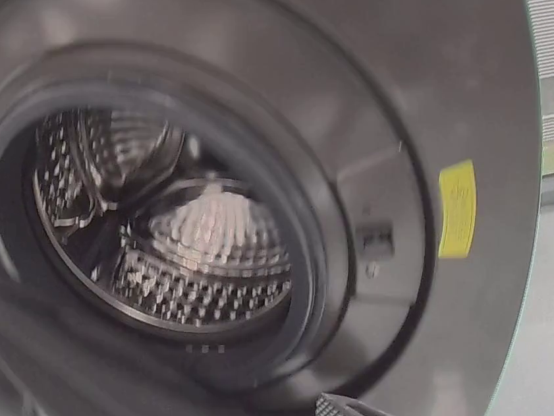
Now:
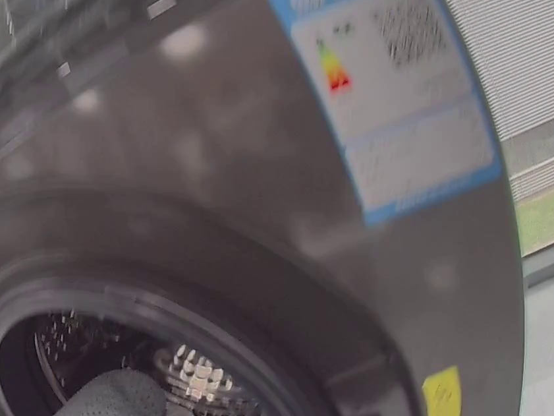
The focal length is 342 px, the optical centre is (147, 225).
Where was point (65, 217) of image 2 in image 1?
out of view
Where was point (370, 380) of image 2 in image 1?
[382, 173]
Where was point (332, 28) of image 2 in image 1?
out of view
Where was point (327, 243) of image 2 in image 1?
out of view
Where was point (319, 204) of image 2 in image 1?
out of view
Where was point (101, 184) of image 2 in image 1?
out of view
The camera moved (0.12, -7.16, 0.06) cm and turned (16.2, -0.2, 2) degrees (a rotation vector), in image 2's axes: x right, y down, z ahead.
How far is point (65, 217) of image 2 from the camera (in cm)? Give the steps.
Same point in image 1: out of view, so can't triangulate
Depth ~ 20.3 cm
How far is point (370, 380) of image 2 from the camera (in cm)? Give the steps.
Same point in image 1: (382, 173)
Lens distortion: too large to triangulate
Depth ~ 15.2 cm
